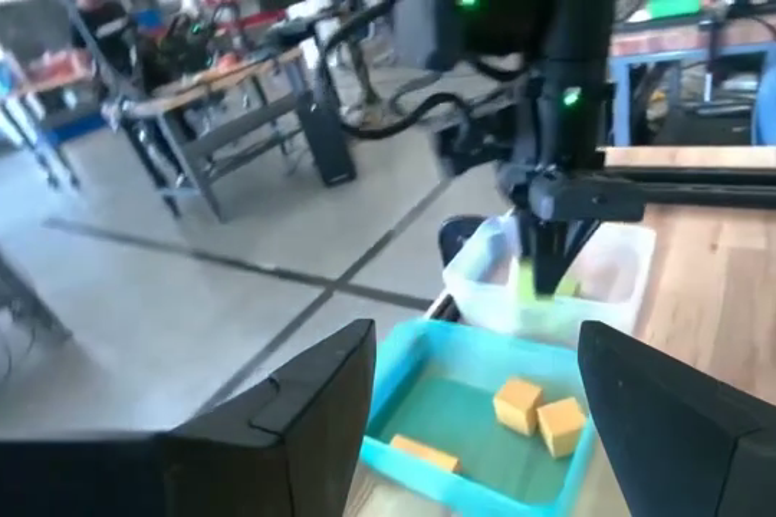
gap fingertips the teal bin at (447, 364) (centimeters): 34
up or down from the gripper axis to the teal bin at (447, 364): down
